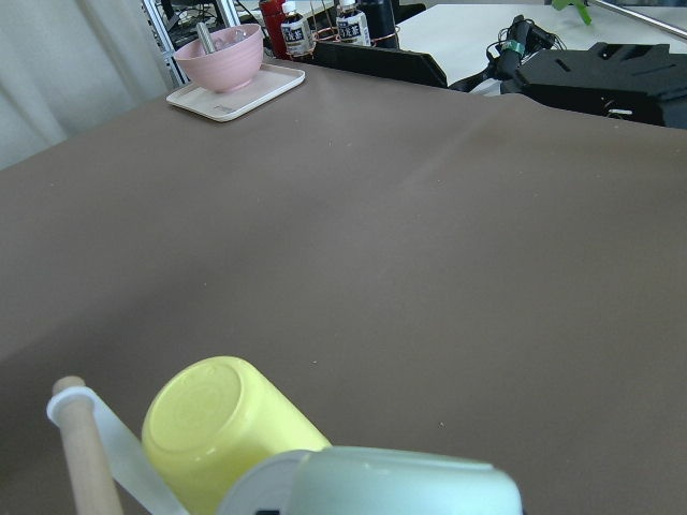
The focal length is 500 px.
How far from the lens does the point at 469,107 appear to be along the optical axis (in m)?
0.735

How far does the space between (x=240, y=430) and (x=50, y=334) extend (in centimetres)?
46.6

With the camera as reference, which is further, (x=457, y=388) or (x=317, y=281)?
(x=317, y=281)

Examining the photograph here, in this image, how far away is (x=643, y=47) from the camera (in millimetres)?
694

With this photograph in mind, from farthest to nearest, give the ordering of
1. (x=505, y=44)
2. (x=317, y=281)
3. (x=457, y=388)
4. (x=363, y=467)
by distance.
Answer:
(x=505, y=44) → (x=317, y=281) → (x=457, y=388) → (x=363, y=467)

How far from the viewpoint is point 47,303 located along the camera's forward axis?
2.017ft

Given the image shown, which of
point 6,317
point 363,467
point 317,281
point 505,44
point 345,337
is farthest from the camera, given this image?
point 505,44

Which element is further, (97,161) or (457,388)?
(97,161)

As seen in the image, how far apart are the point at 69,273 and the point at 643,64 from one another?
809 mm

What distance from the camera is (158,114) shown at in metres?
1.104

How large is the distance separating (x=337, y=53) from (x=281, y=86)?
13.2cm

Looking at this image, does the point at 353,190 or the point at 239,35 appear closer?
the point at 353,190

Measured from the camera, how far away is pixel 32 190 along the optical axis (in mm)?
939

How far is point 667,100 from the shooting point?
1.939ft

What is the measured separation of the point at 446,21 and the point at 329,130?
2.751ft

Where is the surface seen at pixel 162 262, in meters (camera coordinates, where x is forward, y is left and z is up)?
(0.620, 0.228, -0.008)

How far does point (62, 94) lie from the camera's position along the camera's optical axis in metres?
1.591

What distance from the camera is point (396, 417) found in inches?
14.54

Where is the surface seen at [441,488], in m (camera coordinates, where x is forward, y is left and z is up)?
(0.102, -0.020, -0.048)

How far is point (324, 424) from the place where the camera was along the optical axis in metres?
0.381

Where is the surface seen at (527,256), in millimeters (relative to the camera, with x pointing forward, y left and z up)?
(464, -171, -1)

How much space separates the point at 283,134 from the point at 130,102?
113.9 cm

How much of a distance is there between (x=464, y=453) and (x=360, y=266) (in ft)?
0.747
